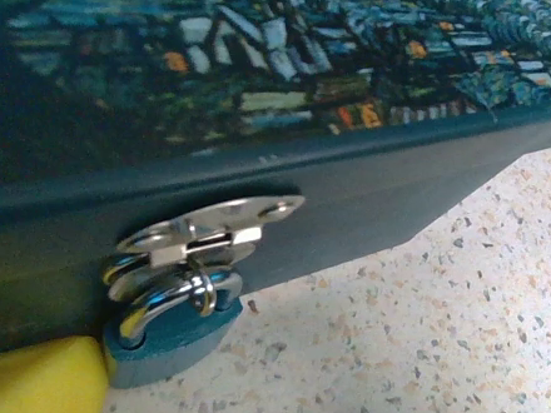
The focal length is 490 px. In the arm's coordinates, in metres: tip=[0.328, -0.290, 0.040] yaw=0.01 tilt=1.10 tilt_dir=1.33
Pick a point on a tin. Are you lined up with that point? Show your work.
Tin: at (311, 50)
Going straight down, the gripper lands at: (292, 389)
Error right in the image: about -0.027 m (measured parallel to the ground, though from here the point appears right of the landing spot)
Error up in the image: about 0.027 m
Image right, in the arm's axes = (cos(yaw), sin(yaw)) = (cos(0.01), sin(0.01)) = (1.000, 0.010)
Image up, in the arm's axes = (-sin(yaw), cos(yaw)) = (-0.010, 1.000)
Move = error right * image right + error up * image up = -0.027 * (1.000, 0.010) + 0.027 * (-0.010, 1.000) = (-0.027, 0.027) m
Target = tip + move = (0.328, -0.290) + (-0.027, 0.027) = (0.301, -0.263) m
Distance to move = sqrt((-0.027)^2 + 0.027^2) = 0.038 m
Lined up (within 0.02 m)? 0.038 >= 0.02, so no
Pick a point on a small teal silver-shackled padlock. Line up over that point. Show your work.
Small teal silver-shackled padlock: at (174, 327)
Going straight down, the gripper lands at: (292, 389)
Error right in the image: about -0.032 m
Error up in the image: about 0.004 m
Image right, in the arm's axes = (cos(yaw), sin(yaw)) = (cos(0.01), sin(0.01)) = (1.000, 0.010)
Image up, in the arm's axes = (-sin(yaw), cos(yaw)) = (-0.010, 1.000)
Move = error right * image right + error up * image up = -0.032 * (1.000, 0.010) + 0.004 * (-0.010, 1.000) = (-0.032, 0.004) m
Target = tip + move = (0.328, -0.290) + (-0.032, 0.004) = (0.296, -0.286) m
Distance to move = sqrt((-0.032)^2 + 0.004^2) = 0.032 m
Lined up before moving (within 0.02 m)? 0.032 >= 0.02, so no
